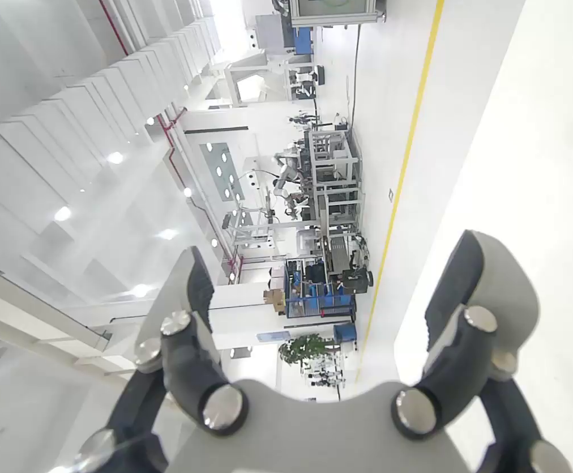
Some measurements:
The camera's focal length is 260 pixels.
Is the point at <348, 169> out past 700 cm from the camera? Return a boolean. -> False
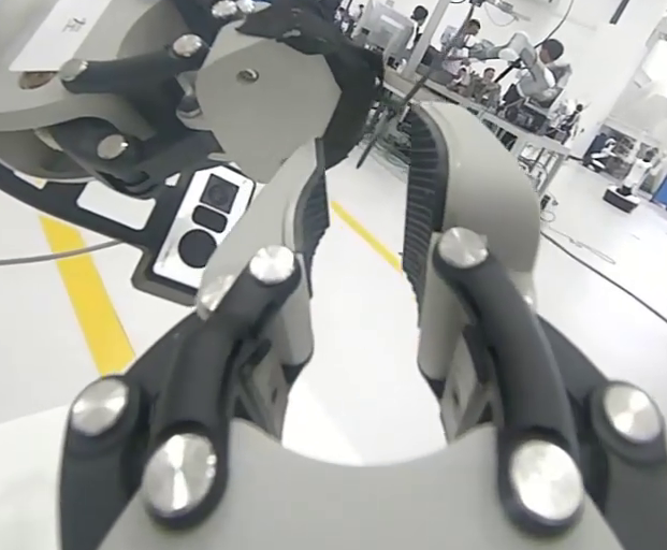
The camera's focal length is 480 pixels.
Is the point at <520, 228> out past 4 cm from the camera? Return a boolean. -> True
